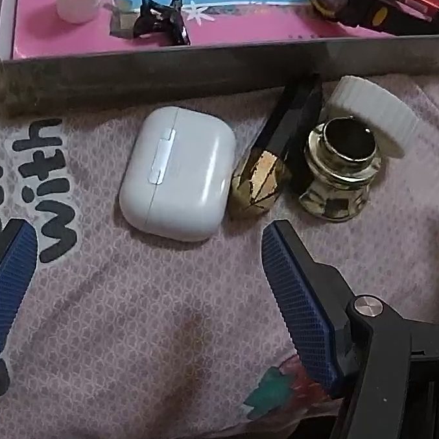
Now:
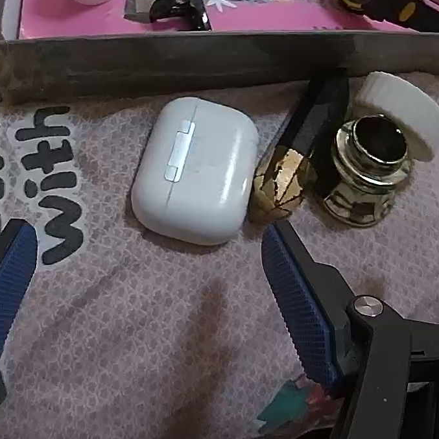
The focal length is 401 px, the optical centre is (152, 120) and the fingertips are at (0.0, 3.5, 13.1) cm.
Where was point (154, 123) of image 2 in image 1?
[138, 131]
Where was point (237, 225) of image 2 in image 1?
[216, 222]
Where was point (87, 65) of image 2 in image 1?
[76, 79]
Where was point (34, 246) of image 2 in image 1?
[33, 244]
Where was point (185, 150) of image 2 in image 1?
[167, 155]
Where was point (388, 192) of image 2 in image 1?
[361, 188]
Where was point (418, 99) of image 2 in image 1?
[387, 100]
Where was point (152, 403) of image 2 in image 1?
[144, 389]
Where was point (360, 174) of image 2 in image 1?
[332, 172]
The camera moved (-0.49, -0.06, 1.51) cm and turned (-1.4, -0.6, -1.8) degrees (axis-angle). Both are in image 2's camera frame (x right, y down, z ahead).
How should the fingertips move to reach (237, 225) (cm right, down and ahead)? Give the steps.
In image 1: (216, 222)
Lens distortion: small
Corrected for the turn = (216, 222) rotated by (1.4, 0.6, 1.8) degrees = (217, 214)
Disparity in x = 217 − 237 = -20 px
Pixels from centre = 217 − 152 = 65 px
Depth = (focal length × move right − pixels from centre × move ahead) ÷ disparity = (401 × (-0.49) − 65 × 1.51) ÷ (-20) = (-196.49 − 98.15) ÷ (-20) = -294.64 ÷ (-20) = 14.7 cm
Right of the camera ≈ 3.2 cm
Down from the camera ≈ 4.0 cm
Offset = (right, down, depth) − fingertips = (3.2, 4.0, 14.7) − (0.0, 3.5, 13.1) = (3.2, 0.5, 1.6) cm
Between the fingers? maybe
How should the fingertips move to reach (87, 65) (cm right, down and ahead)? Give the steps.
In image 1: (76, 79)
Lens distortion: small
Corrected for the turn = (76, 79) rotated by (1.4, 0.6, 1.8) degrees = (82, 67)
Disparity in x = 82 − 87 = -5 px, too small to triangulate
Depth ≈ 15.9 cm
Right of the camera = (x − centre x) × depth ÷ focal length = (87 − 152) × 15.9 ÷ 401 = -2.6 cm
Down from the camera = (y − centre y) × depth ÷ focal length = (65 − 120) × 15.9 ÷ 401 = -2.2 cm
Offset = (right, down, depth) − fingertips = (-2.6, -2.2, 15.9) − (0.0, 3.5, 13.1) = (-2.6, -5.7, 2.8) cm
Between the fingers? no
